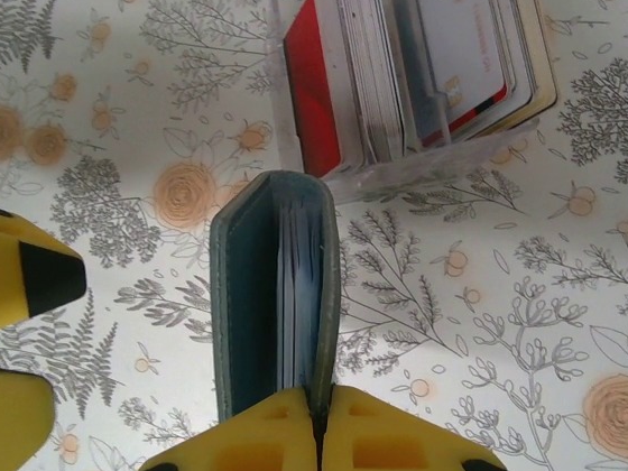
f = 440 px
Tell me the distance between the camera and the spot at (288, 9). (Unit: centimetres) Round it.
26 cm
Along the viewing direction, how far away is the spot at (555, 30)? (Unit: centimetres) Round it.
23 cm
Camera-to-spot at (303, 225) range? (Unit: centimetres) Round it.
12 cm
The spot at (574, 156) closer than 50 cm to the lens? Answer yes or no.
yes
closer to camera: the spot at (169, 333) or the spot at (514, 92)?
the spot at (514, 92)
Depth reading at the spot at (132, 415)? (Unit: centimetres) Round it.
25 cm
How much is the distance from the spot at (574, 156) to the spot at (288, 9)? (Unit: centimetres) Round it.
18 cm
